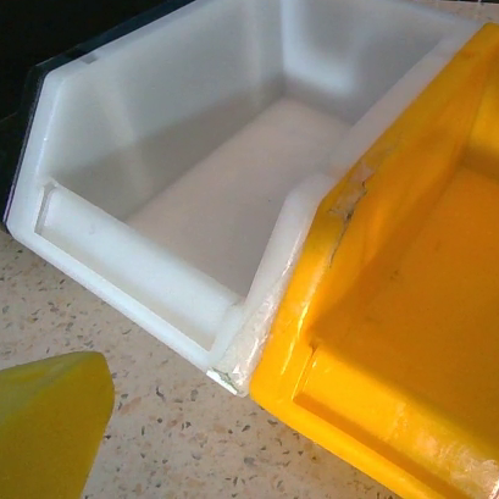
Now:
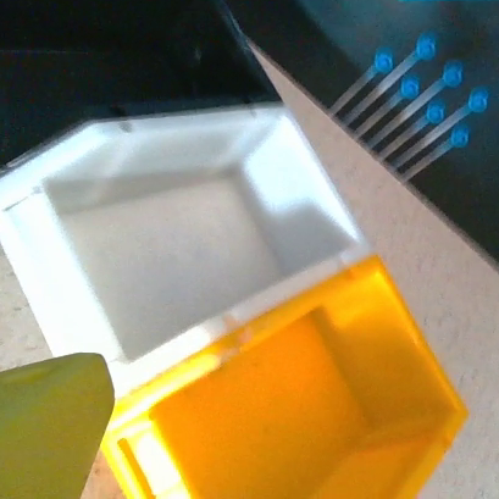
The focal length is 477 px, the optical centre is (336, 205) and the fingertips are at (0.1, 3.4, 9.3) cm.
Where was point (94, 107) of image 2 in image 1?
[46, 62]
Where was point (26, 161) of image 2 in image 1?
[21, 165]
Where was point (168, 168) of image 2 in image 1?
[198, 107]
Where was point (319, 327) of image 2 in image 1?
[484, 171]
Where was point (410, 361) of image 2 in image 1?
out of view
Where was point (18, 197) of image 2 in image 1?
[36, 205]
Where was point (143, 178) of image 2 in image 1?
[177, 133]
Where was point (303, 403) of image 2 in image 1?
out of view
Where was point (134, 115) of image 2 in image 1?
[95, 48]
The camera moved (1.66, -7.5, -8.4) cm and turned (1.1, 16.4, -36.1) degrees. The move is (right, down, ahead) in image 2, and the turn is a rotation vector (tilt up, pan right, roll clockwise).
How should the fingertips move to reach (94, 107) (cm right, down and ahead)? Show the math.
Same point in image 1: (46, 62)
Lens distortion: small
Without the rotation = (46, 62) rotated by (-1.1, -16.4, 36.1) degrees = (13, -176)
Disparity in y = -176 - 107 = -283 px
Pixels from centre = -176 - 205 = -381 px
Depth = (focal length × move down - pixels from centre × move ahead) / disparity = (477 × (-7.5) - (-381) × (-8.4)) / (-283) = (-3577.5 - 3200.4) / (-283) = -6777.9 / (-283) = 24.0 cm
Right of the camera = (x - centre x) × depth / focal length = (94 - 336) × 24.0 / 477 = -12.2 cm
Down from the camera = (y - centre y) × depth / focal length = (107 - 205) × 24.0 / 477 = -4.9 cm
Offset = (right, down, depth) - fingertips = (-12.2, -4.9, 24.0) - (0.1, 3.4, 9.3) = (-12.3, -8.3, 14.7) cm
Would closing now pinch that exact spot? no
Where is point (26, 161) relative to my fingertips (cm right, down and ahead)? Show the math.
Same point in image 1: (21, 165)
Lens distortion: small
Without the rotation = (21, 165) rotated by (-1.1, -16.4, 36.1) degrees = (-100, -107)
Disparity in y = -107 - 161 = -268 px
Pixels from centre = -107 - 205 = -312 px
Depth = (focal length × move down - pixels from centre × move ahead) / disparity = (477 × (-7.5) - (-312) × (-8.4)) / (-268) = (-3577.5 - 2620.8) / (-268) = -6198.3 / (-268) = 23.1 cm
Right of the camera ≈ -15.2 cm
Down from the camera ≈ -2.2 cm
Offset = (right, down, depth) - fingertips = (-15.2, -2.2, 23.1) - (0.1, 3.4, 9.3) = (-15.3, -5.6, 13.8) cm
Would closing now pinch that exact spot? no
